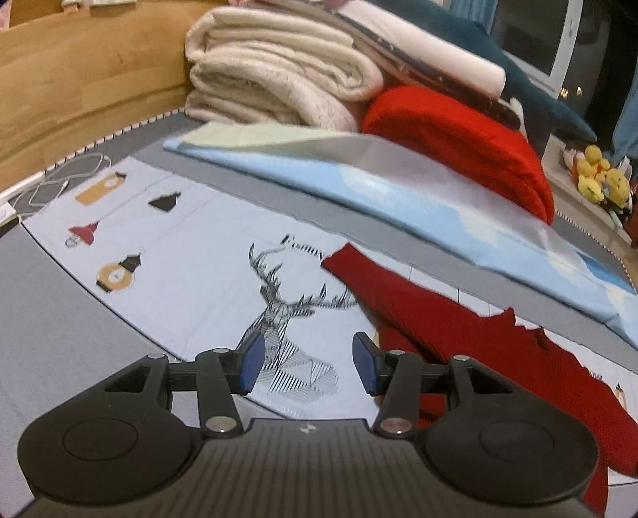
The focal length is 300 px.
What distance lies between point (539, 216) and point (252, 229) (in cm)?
70.4

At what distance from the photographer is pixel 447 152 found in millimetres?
606

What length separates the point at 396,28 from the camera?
0.58 m

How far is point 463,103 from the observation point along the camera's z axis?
2.015ft

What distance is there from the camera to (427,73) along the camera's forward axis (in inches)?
23.84

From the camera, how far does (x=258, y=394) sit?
0.30 m

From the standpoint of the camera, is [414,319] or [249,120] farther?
[249,120]

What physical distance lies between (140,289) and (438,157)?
663mm

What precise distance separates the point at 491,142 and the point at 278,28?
0.62 meters

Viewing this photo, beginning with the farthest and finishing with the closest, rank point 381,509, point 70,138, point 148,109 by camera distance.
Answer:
point 148,109
point 70,138
point 381,509

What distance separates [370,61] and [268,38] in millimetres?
284

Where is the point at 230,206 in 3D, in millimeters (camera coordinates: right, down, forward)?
(-149, -115, 532)

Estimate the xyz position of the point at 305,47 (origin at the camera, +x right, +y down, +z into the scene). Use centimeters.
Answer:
(-1.5, -57.4, 62.1)

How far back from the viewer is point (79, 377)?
25.1 centimetres

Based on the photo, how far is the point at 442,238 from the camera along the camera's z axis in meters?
0.58

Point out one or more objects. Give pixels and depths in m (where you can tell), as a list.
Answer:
- light blue folded sheet (399, 191): 0.640 m
- small dark red knitted sweater (479, 339): 0.382 m
- white cable (60, 183)
- deer drawing (287, 319): 0.379 m
- bright red blanket (459, 132): 0.559 m

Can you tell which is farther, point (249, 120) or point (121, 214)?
point (249, 120)

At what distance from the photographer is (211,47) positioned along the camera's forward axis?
70.1 centimetres
